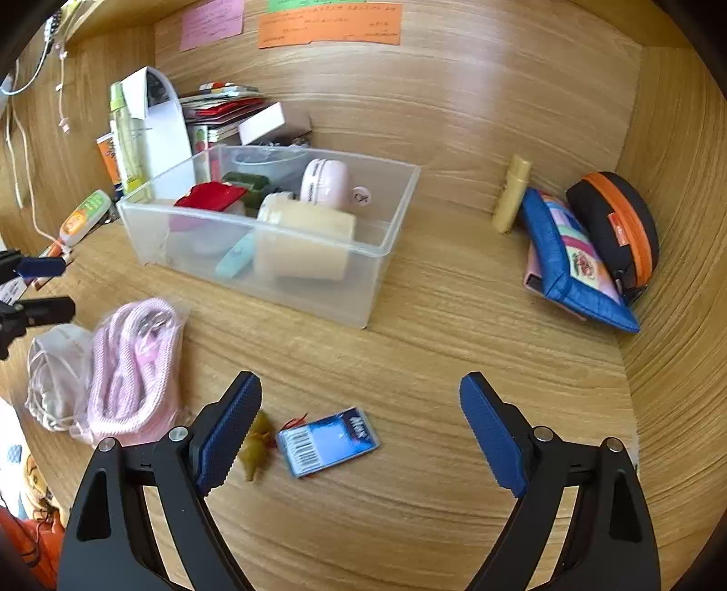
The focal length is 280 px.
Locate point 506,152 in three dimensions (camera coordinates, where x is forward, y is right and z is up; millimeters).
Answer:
(287, 189, 191)

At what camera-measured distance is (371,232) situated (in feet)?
0.944

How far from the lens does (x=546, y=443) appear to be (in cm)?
6.1

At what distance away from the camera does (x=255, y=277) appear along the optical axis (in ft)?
0.642

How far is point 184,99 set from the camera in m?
0.268

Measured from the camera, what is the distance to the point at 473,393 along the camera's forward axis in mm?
96

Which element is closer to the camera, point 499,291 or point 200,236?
point 200,236

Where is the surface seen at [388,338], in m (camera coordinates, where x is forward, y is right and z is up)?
(0.197, 0.021, -0.026)

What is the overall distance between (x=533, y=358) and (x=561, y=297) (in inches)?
2.18

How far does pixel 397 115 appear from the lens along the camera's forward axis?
0.992 ft

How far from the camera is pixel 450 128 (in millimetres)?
293

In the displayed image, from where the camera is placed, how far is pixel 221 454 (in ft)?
0.219

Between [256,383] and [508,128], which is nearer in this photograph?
[256,383]

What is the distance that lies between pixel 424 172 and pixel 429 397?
298 millimetres

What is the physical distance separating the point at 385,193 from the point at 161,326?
0.789 ft

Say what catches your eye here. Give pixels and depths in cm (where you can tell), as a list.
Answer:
- black-orange case [614,227]
- white drawstring pouch [55,368]
- blue pouch [577,264]: 18.4 cm
- bagged pink rope [132,359]
- clear plastic bin [362,279]
- yellow-green trinket [257,448]: 12.5 cm

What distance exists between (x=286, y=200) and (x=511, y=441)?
19.3cm

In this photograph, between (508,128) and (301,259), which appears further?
(508,128)
